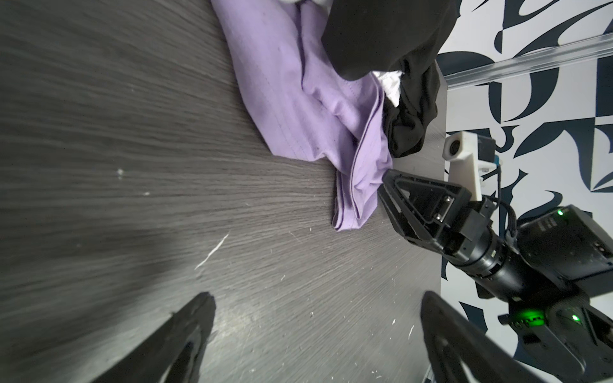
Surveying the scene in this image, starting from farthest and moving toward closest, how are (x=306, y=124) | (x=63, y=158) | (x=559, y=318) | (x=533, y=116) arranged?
(x=533, y=116)
(x=559, y=318)
(x=306, y=124)
(x=63, y=158)

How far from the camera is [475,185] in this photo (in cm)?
22.4

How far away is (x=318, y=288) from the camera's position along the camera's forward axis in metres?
0.197

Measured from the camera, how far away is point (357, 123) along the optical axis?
6.77 inches

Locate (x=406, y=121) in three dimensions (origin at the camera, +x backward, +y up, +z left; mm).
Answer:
(-266, 72, -115)

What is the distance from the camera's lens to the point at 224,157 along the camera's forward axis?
0.126 meters

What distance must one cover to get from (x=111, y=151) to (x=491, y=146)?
0.331 m

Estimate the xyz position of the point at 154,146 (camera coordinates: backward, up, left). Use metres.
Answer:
(-0.100, 0.017, 0.075)

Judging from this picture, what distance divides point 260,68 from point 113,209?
0.306ft

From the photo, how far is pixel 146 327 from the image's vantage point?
100mm

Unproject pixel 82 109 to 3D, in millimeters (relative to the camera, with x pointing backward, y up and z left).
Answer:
(-83, 27, 90)

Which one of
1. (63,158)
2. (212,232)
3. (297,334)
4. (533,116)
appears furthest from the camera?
(533,116)

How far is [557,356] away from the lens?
215 millimetres

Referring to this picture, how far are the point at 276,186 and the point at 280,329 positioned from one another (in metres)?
0.103

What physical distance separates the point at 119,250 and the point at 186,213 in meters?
0.029

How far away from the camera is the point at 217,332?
4.96 inches

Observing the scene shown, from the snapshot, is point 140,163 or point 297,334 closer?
point 140,163

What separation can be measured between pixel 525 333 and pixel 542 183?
0.518 metres

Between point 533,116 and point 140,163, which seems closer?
point 140,163

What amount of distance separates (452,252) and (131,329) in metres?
0.257

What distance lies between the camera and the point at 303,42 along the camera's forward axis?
0.478ft

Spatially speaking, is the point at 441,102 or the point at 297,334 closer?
the point at 297,334

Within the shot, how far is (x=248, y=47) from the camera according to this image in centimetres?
11.5
